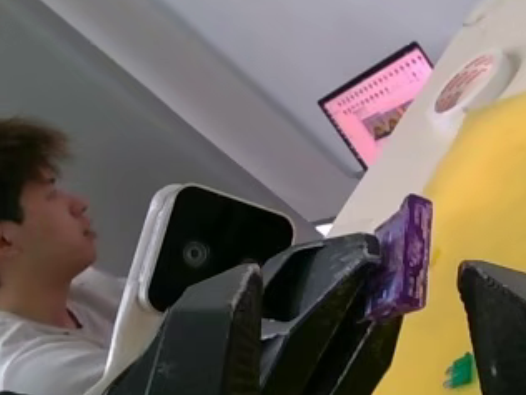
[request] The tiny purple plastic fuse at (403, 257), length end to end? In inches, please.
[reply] 0.7 inches.
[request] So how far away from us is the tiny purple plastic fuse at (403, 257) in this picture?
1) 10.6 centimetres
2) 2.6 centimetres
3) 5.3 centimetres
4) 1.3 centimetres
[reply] 1
